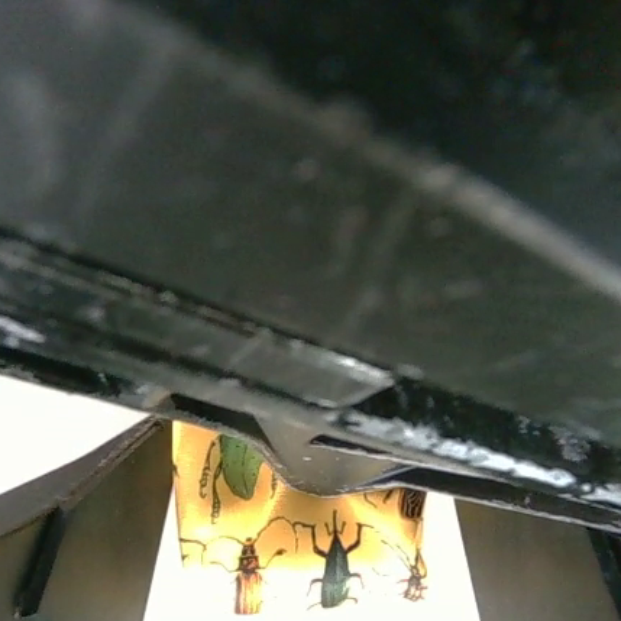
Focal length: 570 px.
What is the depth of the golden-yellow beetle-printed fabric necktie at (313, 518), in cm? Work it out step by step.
Actual size ≈ 5.1 cm
Edge pixels: (178, 518), (421, 518)
Size in the image = 421 - 178 = 243 px
Distance from the camera = focal length · actual size / size in the image = 570 · 5.1 / 243 = 12.0 cm
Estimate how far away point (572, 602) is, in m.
0.077
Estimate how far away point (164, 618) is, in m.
0.182
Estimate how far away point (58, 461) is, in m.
0.166
